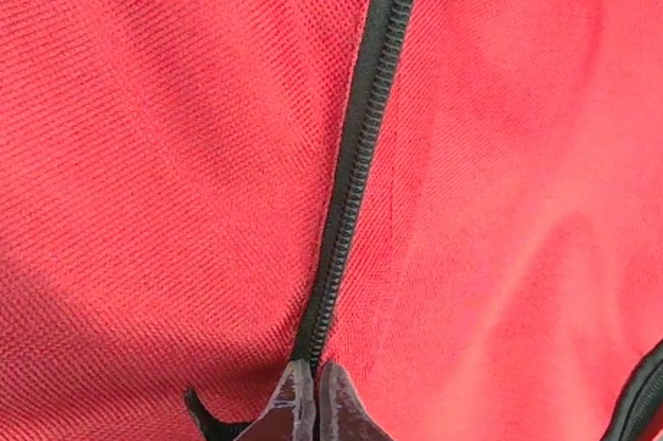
1. Where is the red fabric at (20,133) left-right relative to the gripper fingers, and how far, in inches? Spell it out.
Two inches to the left.
2. Robot, how far are your fingertips from the black zipper track at (359,126), in inches? Spell it out.
Two inches.
